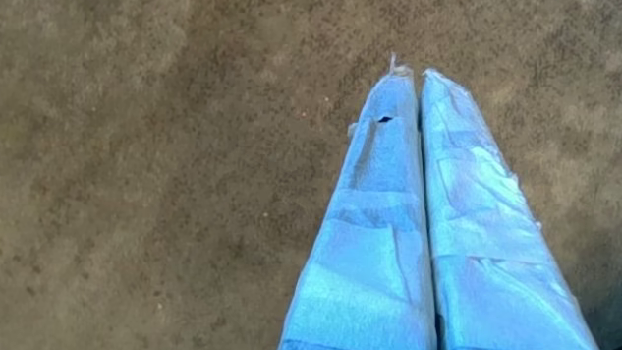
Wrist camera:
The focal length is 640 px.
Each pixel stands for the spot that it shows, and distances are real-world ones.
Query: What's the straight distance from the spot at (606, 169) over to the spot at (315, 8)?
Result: I'd say 0.290 m.
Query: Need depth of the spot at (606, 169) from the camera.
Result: Roughly 0.540 m.
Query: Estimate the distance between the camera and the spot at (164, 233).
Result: About 0.582 m.
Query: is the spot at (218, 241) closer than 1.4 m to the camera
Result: Yep.
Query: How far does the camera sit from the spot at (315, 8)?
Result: Estimated at 0.540 m.
